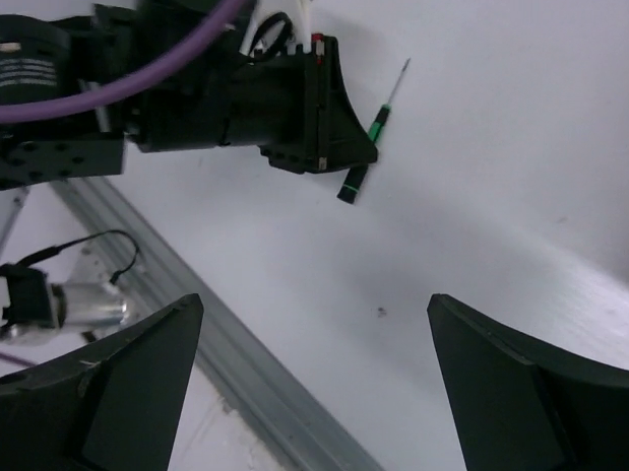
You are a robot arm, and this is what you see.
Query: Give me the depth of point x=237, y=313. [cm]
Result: Its depth is about 45.9 centimetres.
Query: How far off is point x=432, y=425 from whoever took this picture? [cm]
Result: 34.1 centimetres from the camera.
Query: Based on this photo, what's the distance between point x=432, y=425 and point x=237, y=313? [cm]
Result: About 23.7 centimetres.
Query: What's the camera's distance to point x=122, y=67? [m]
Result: Approximately 0.210 metres.
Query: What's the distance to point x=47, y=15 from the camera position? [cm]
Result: Around 62.2 centimetres.
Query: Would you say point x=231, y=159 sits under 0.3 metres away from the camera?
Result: no
